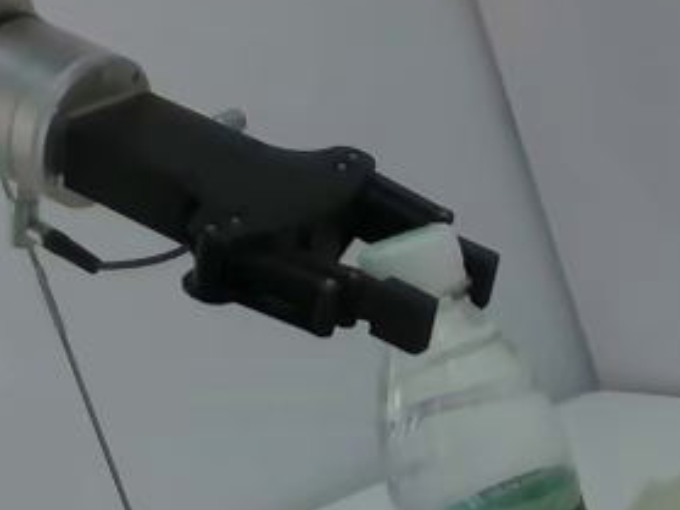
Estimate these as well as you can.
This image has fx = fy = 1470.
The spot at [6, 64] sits 49.7 cm from the camera.
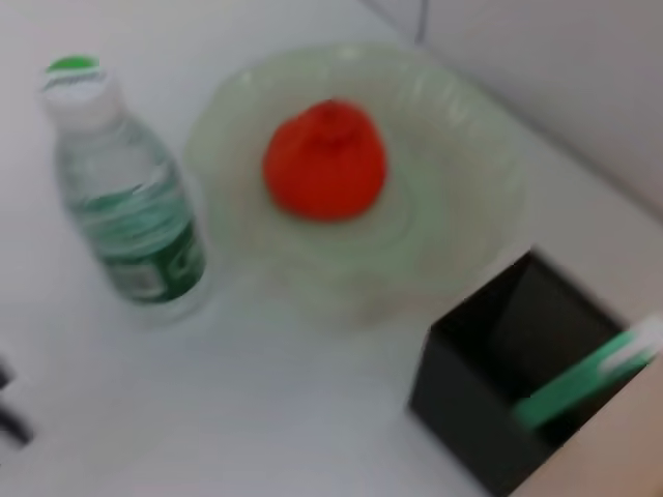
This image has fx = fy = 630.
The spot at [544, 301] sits 31.2 cm from the camera.
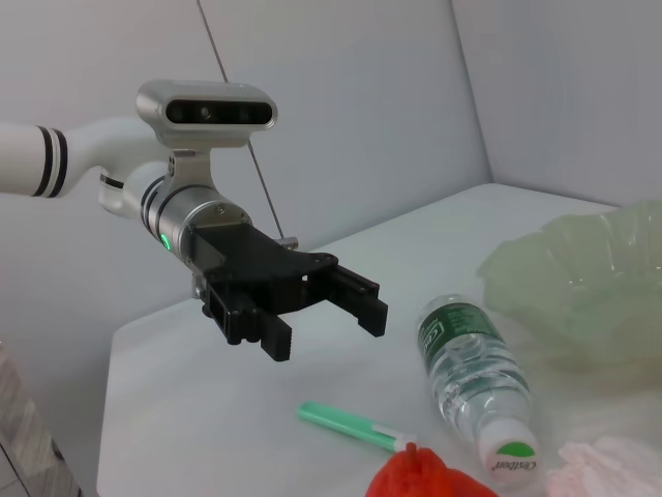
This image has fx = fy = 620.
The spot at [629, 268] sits 54.5 cm from the camera.
